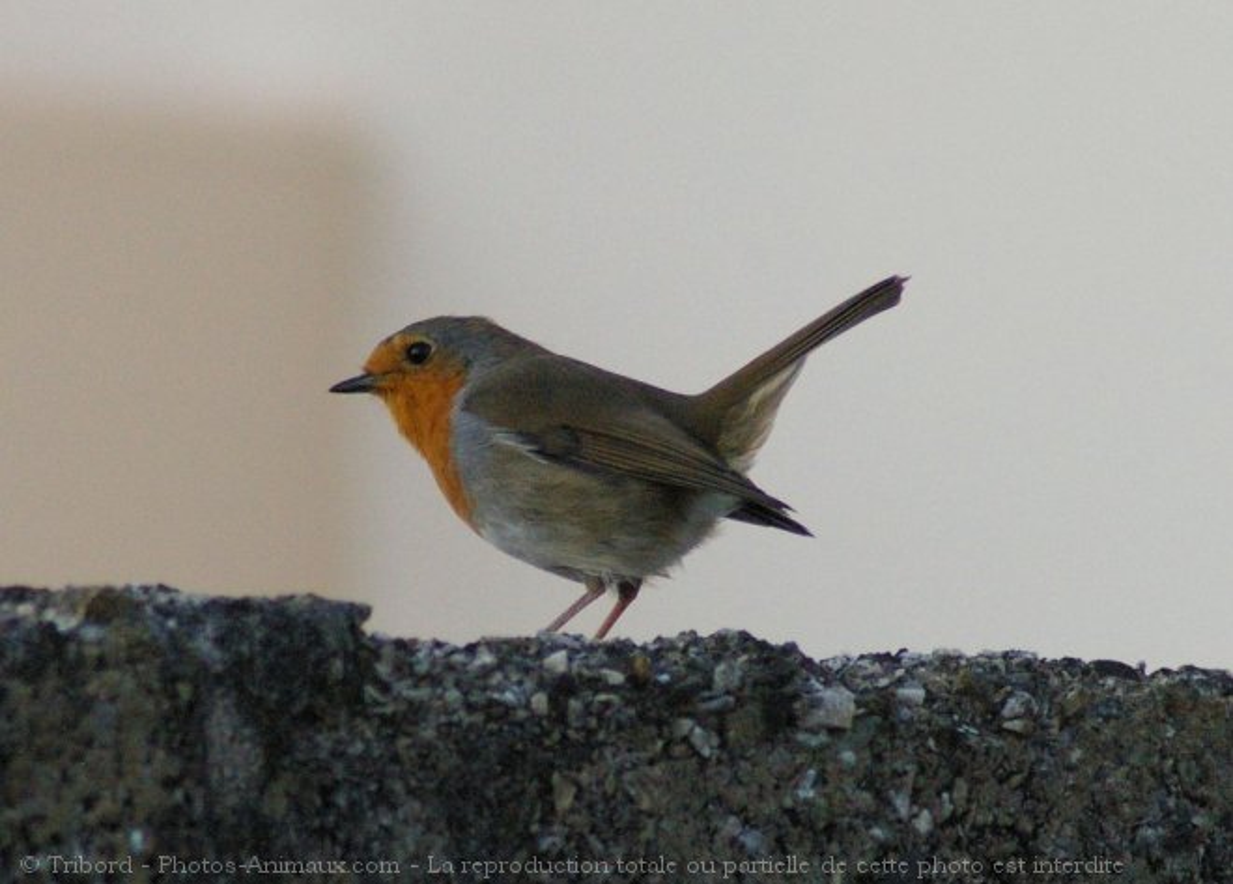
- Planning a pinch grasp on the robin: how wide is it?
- 0.055 m.
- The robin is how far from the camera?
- 0.619 m.
